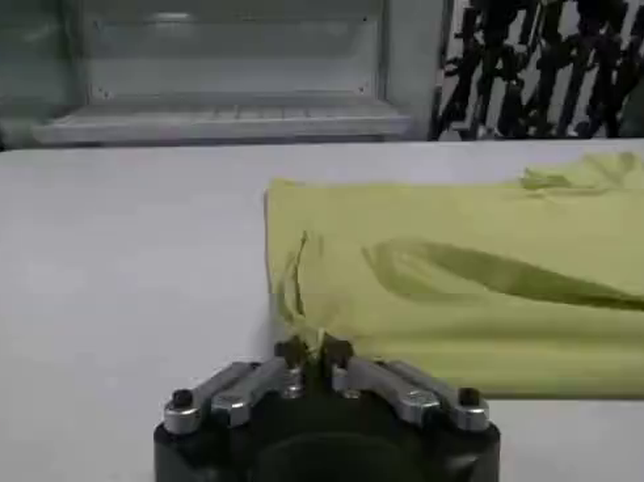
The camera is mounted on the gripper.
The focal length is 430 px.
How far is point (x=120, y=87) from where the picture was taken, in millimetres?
Around 1256 millimetres.
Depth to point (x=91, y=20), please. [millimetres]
Looks like 1177 millimetres.
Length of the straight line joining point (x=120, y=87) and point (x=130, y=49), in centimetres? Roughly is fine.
Approximately 11 centimetres.
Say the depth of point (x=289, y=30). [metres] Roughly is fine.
Looks like 1.27 metres.
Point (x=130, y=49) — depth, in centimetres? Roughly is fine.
123 centimetres or so.
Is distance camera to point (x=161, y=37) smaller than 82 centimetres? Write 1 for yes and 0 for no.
0
